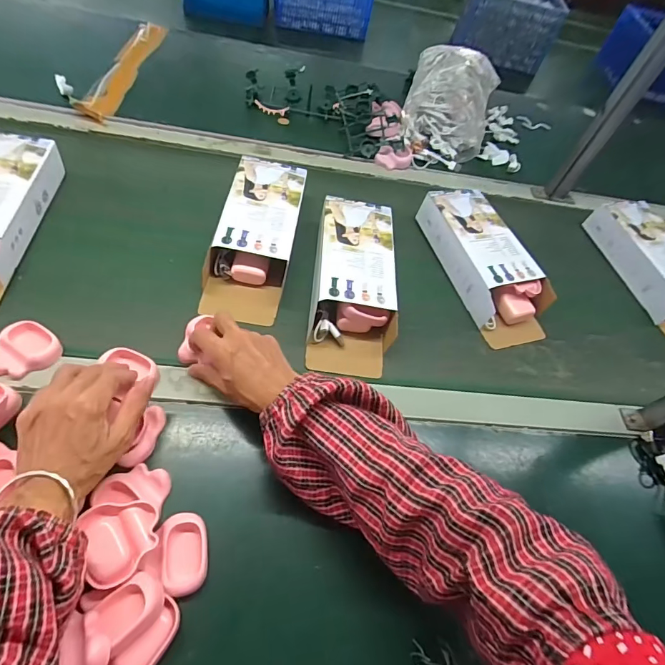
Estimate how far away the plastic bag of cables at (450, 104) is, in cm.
81.0
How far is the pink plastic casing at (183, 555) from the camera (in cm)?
36.0
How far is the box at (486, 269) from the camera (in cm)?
60.9
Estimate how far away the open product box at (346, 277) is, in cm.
55.0
